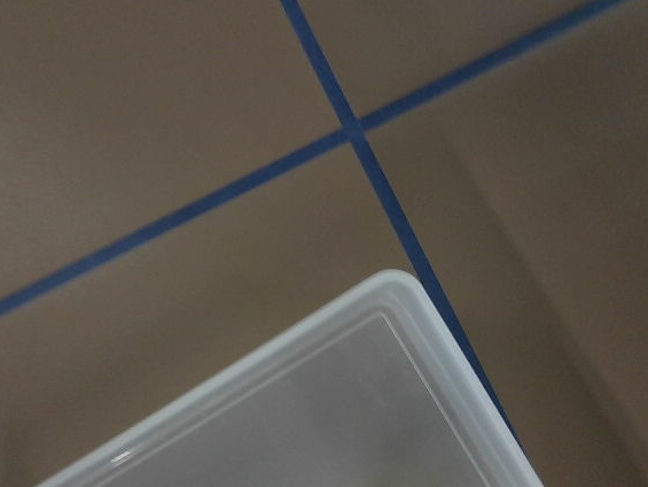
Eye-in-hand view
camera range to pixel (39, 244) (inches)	15.9
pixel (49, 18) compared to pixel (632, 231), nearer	pixel (632, 231)
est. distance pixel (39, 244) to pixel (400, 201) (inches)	10.8
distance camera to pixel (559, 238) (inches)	14.0
